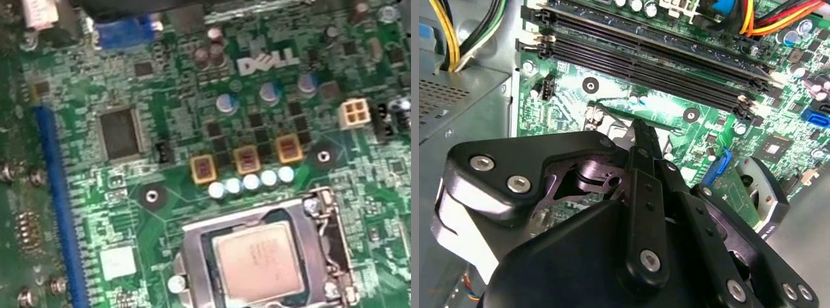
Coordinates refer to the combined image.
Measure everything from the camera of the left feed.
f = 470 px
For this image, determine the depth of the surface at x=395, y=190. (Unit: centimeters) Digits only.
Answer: 19.4
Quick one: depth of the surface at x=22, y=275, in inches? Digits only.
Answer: 6.2
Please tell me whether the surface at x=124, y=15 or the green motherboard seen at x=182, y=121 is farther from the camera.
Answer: green motherboard seen at x=182, y=121
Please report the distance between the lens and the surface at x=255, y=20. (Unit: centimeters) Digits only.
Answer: 20.8
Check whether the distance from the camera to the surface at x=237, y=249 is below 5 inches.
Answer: No
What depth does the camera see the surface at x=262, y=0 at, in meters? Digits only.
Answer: 0.208
